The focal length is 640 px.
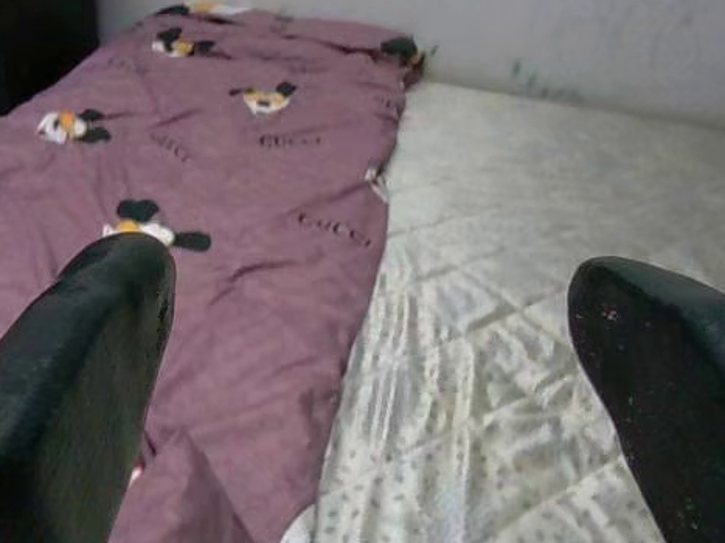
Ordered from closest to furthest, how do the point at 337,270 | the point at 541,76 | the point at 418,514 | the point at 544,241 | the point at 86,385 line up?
the point at 86,385 → the point at 418,514 → the point at 337,270 → the point at 544,241 → the point at 541,76

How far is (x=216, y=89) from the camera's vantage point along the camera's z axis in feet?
3.527

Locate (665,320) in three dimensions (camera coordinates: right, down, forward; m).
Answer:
(0.037, 0.006, 0.079)

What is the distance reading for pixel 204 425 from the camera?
0.512 metres

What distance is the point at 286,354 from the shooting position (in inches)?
22.99

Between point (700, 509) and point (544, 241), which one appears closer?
point (700, 509)

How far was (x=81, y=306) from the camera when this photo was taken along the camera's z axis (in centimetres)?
7.3

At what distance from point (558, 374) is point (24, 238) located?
1.951ft

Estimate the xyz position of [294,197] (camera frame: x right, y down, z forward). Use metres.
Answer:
(-0.090, -0.096, 0.821)

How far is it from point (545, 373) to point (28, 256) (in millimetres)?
557

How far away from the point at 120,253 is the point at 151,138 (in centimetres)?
89.4

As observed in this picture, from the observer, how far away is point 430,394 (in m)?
0.612

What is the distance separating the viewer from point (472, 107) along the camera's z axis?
125.1 centimetres

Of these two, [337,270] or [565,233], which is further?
[565,233]

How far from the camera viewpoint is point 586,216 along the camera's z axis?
941mm

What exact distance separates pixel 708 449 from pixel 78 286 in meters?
0.076

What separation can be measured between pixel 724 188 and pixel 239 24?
0.956 meters

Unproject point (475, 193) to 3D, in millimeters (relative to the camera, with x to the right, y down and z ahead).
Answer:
(168, -118, 954)

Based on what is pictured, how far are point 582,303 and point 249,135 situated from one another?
907mm

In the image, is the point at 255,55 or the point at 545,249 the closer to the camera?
the point at 545,249

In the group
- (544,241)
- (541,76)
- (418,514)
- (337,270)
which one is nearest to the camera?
(418,514)

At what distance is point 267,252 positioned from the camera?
72.0 cm

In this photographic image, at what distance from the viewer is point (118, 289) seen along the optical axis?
79mm
